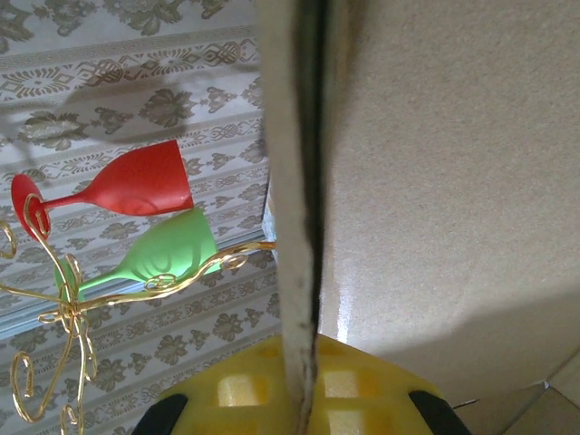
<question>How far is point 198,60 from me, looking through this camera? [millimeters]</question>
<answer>410 millimeters</answer>
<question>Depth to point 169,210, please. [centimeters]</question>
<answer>40.9 centimeters</answer>
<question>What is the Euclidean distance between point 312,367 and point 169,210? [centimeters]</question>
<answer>37.0 centimeters</answer>
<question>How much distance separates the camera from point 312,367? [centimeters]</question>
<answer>7.2 centimeters</answer>
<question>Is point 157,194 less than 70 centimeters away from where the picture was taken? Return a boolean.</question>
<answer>true</answer>
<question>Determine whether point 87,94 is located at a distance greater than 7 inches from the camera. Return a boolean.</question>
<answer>true</answer>
